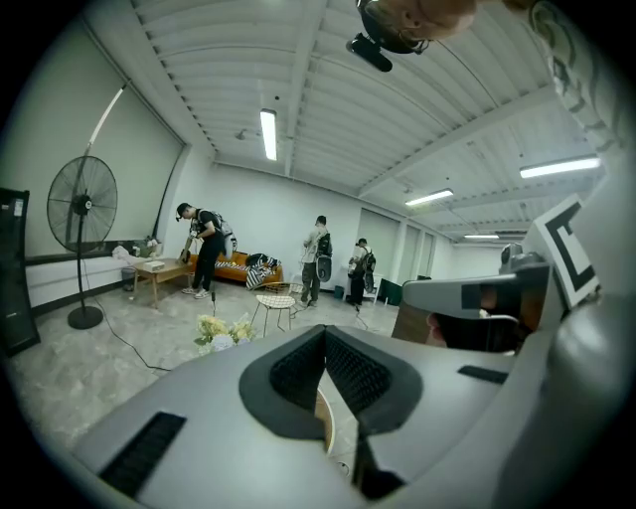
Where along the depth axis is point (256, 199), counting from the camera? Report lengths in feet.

around 11 feet

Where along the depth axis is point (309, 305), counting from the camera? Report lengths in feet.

around 9 feet

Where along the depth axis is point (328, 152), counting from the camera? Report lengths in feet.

around 8 feet

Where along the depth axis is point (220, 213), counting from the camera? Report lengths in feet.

around 10 feet

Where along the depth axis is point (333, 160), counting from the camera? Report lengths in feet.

around 9 feet

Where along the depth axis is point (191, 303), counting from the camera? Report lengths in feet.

around 5 feet

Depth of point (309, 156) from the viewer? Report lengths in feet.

around 9 feet

